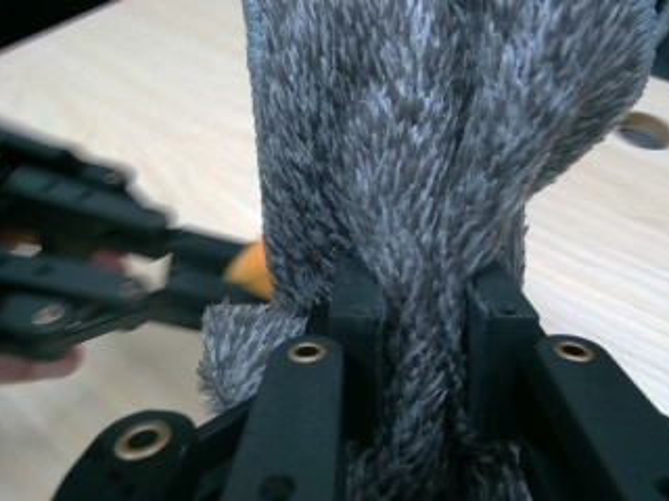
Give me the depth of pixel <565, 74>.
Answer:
6.7 centimeters
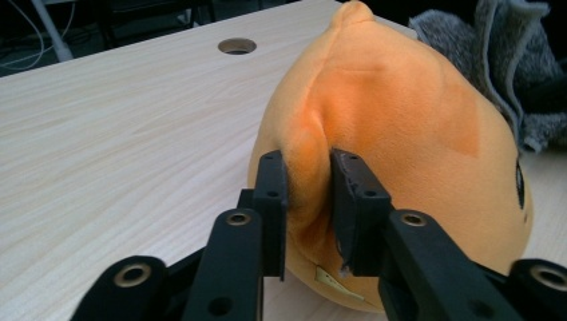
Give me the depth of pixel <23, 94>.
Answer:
28.3 centimeters
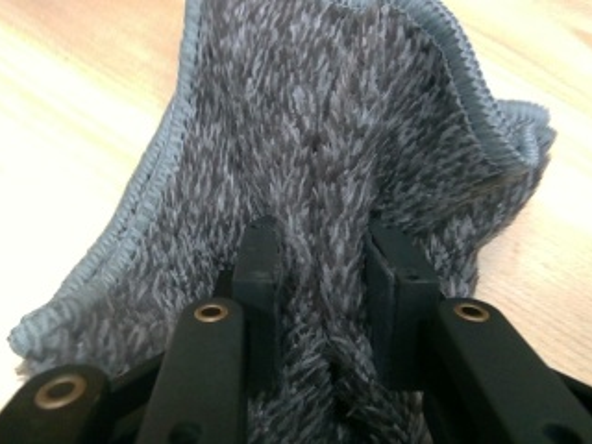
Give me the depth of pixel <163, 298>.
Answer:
9.0 centimeters
